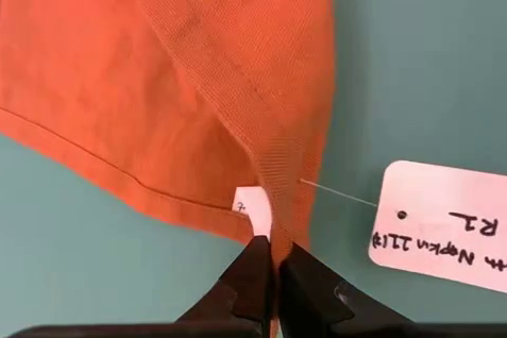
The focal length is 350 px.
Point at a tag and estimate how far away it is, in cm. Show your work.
Position in the image: (467, 223)
Endpoints: (456, 280), (479, 172)
Size in the image = √((479 - 456)² + (280 - 172)²) = 110 px
Physical size ≈ 3.5 cm
Depth = focal length · physical size / size in the image = 350 · 3.5 / 110 = 11.1 cm
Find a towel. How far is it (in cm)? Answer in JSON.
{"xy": [163, 91], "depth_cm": 14.5}
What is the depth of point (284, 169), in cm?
11.9
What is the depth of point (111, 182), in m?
0.16
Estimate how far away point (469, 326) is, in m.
0.04
